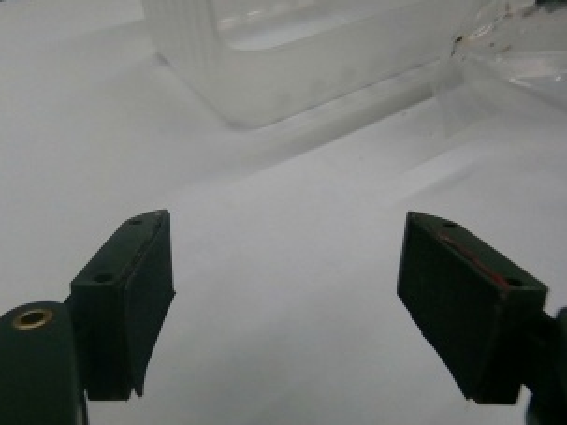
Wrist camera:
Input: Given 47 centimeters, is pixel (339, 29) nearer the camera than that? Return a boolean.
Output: True
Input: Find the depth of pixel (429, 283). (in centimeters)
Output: 9.0 centimeters
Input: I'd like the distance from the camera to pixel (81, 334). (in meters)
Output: 0.065 meters
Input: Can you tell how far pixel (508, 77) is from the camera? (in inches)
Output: 11.8 inches
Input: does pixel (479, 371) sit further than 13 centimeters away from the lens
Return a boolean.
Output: False
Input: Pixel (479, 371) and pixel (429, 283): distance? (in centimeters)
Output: 2.1 centimeters
